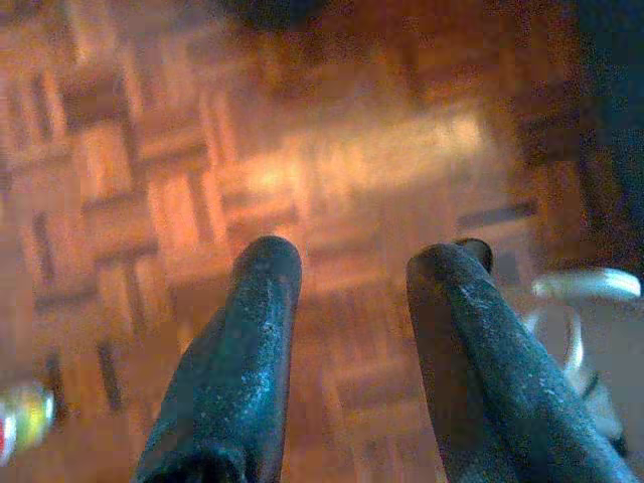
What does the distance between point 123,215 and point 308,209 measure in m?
0.32

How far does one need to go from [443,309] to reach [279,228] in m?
0.61

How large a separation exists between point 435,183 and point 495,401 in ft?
2.04

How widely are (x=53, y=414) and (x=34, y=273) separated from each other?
25.2cm

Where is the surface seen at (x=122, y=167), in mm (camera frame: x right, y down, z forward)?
(-349, -128, 706)

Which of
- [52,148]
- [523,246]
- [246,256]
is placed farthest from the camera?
[52,148]

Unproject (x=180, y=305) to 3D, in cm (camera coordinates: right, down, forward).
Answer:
(-24.4, 10.8, 69.5)

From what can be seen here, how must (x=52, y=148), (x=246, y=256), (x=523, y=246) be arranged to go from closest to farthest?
(x=246, y=256) < (x=523, y=246) < (x=52, y=148)

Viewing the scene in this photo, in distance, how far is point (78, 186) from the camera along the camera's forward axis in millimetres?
715

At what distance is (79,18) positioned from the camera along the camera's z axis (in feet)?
2.35

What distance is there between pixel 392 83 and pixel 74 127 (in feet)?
1.82

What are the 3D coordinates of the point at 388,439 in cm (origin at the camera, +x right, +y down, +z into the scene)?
(10.4, 31.9, 66.1)

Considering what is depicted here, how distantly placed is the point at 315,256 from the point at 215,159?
0.23 metres

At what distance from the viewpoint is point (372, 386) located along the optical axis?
2.168 feet

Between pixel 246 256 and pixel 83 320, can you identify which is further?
pixel 83 320

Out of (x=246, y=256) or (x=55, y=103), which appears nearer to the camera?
(x=246, y=256)

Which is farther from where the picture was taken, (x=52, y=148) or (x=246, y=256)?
(x=52, y=148)

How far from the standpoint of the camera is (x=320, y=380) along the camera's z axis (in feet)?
2.20

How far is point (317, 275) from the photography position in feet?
2.20

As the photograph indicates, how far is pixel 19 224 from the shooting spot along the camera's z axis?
28.71 inches

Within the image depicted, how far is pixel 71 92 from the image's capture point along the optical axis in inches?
28.28

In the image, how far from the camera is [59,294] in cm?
72.0

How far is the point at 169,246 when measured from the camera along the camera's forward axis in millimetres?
696
